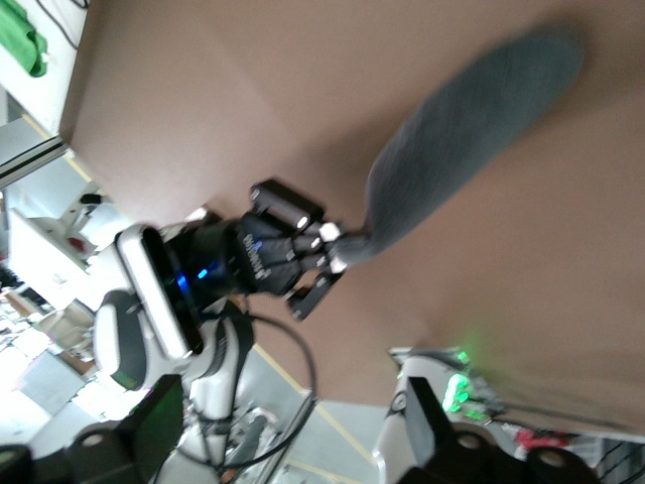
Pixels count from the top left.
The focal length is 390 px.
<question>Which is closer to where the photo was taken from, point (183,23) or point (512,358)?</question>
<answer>point (183,23)</answer>
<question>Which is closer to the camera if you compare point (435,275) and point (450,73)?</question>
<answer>point (450,73)</answer>
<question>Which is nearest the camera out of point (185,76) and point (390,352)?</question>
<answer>point (185,76)</answer>
